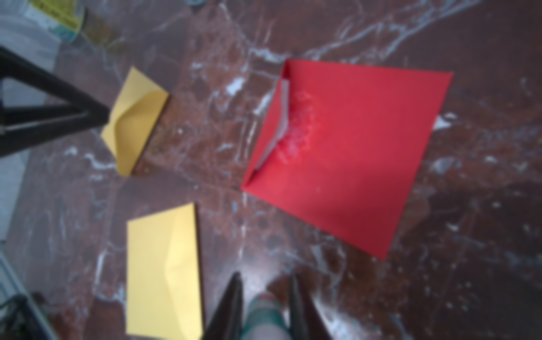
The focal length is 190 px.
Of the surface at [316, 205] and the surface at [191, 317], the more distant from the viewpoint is the surface at [191, 317].
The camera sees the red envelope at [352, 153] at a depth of 12.8 cm.
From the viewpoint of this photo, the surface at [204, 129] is 19.6 cm away.
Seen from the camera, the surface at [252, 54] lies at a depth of 18.2 cm.
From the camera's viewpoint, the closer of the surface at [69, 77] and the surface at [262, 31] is the surface at [262, 31].
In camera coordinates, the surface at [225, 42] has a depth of 20.2 cm.
